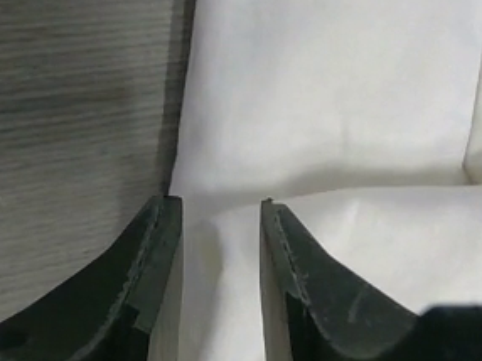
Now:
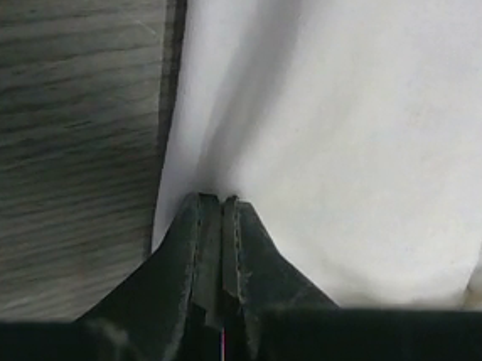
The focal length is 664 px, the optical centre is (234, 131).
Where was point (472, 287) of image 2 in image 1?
[467, 168]
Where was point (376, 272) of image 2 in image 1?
[374, 130]
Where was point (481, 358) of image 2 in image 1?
on the gripper
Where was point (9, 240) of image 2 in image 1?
[53, 57]
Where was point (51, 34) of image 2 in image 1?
out of view
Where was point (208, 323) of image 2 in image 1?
on the gripper
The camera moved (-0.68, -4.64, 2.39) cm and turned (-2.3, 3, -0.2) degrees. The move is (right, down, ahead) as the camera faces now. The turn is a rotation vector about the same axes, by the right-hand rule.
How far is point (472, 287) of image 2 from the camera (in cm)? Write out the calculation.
Match in image 1: (467, 168)
Lens distortion: small
Corrected for the turn = (467, 168) rotated by (2.3, -3, 0.2) degrees = (428, 142)
Disparity in y = 142 - 287 = -145 px
Pixels from centre = 142 - 131 = 11 px
Depth = (focal length * move down - pixels from centre * move ahead) / disparity = (664 * (-4.64) - 11 * 2.39) / (-145) = (-3080.96 - 26.29) / (-145) = -3107.25 / (-145) = 21.4 cm
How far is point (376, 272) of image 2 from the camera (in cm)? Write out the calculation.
Match in image 1: (374, 130)
Lens distortion: small
Corrected for the turn = (374, 130) rotated by (2.3, -3, 0.2) degrees = (338, 104)
Disparity in y = 104 - 272 = -168 px
Pixels from centre = 104 - 131 = -27 px
Depth = (focal length * move down - pixels from centre * move ahead) / disparity = (664 * (-4.64) - (-27) * 2.39) / (-168) = (-3080.96 - (-64.53)) / (-168) = -3016.43 / (-168) = 18.0 cm
